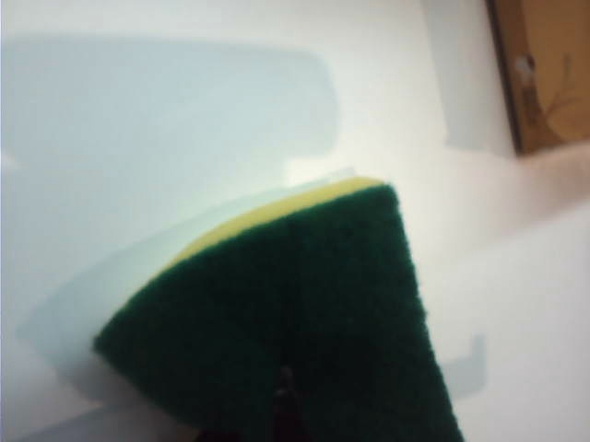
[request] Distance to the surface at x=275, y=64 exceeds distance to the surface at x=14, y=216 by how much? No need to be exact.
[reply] 2cm
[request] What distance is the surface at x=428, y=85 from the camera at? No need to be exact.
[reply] 13cm
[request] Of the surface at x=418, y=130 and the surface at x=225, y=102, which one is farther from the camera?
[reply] the surface at x=418, y=130
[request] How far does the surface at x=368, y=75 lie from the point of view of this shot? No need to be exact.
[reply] 12cm
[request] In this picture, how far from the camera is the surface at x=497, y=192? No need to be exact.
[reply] 14cm
